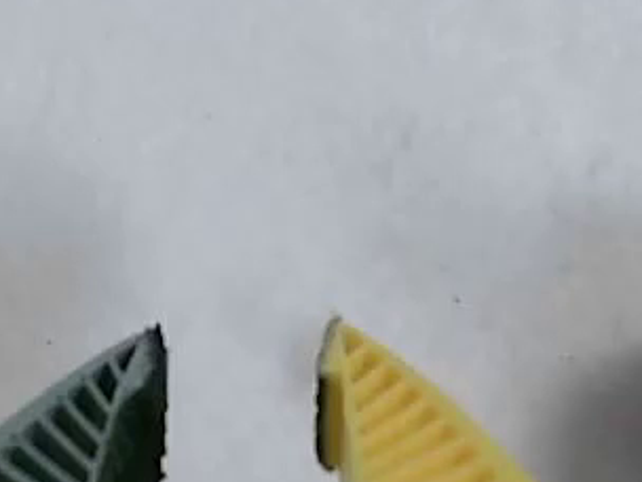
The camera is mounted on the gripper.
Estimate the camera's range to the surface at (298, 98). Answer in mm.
About 207 millimeters
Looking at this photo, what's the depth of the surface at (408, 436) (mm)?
About 117 millimeters
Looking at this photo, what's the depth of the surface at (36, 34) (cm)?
About 20.1 centimeters
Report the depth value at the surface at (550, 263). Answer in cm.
About 20.5 centimeters
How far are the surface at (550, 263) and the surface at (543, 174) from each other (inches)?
About 0.8 inches
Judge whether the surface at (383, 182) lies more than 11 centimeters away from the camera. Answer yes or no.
Yes
